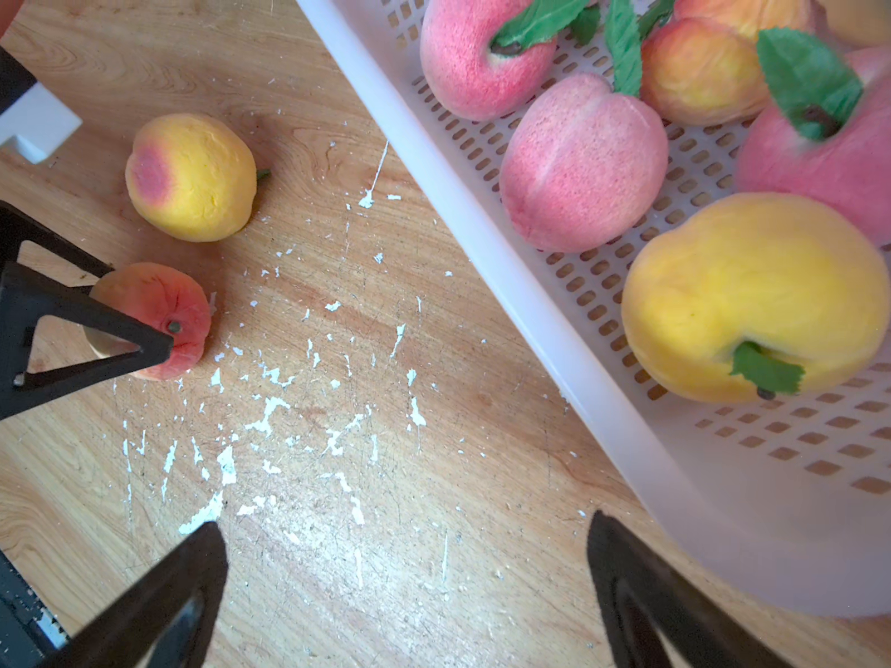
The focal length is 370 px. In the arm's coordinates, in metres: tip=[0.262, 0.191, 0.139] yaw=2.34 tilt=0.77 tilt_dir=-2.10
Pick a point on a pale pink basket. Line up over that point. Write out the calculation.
Pale pink basket: at (493, 243)
Spot straight below the gripper: (467, 484)
Gap right in the picture ~ 0.024 m
Gap up in the picture ~ 0.084 m
Picture right, in the arm's axes = (cos(yaw), sin(yaw)) = (cos(2.34), sin(2.34)) = (-0.696, 0.718)
Picture up, in the arm's axes = (-sin(yaw), cos(yaw)) = (-0.718, -0.696)
Move = gap right * picture right + gap up * picture up = 0.024 * (-0.696, 0.718) + 0.084 * (-0.718, -0.696) = (-0.077, -0.041) m
Goal = tip + move = (0.262, 0.191) + (-0.077, -0.041) = (0.185, 0.150) m
Distance to move = sqrt((-0.077)**2 + (-0.041)**2) = 0.087 m
Lined up to begin with (within 0.02 m)? 0.087 >= 0.02, so no
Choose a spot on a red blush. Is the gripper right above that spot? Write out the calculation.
Red blush: at (151, 174)
Spot straight below the gripper: (467, 484)
Gap right in the picture ~ -0.178 m
Gap up in the picture ~ 0.168 m
Picture right, in the arm's axes = (cos(yaw), sin(yaw)) = (cos(2.34), sin(2.34)) = (-0.696, 0.718)
Picture up, in the arm's axes = (-sin(yaw), cos(yaw)) = (-0.718, -0.696)
Move = gap right * picture right + gap up * picture up = -0.178 * (-0.696, 0.718) + 0.168 * (-0.718, -0.696) = (0.003, -0.245) m
Goal = tip + move = (0.262, 0.191) + (0.003, -0.245) = (0.265, -0.054) m
Distance to move = sqrt(0.003**2 + (-0.245)**2) = 0.245 m
Lined up (within 0.02 m)? 0.245 >= 0.02, so no
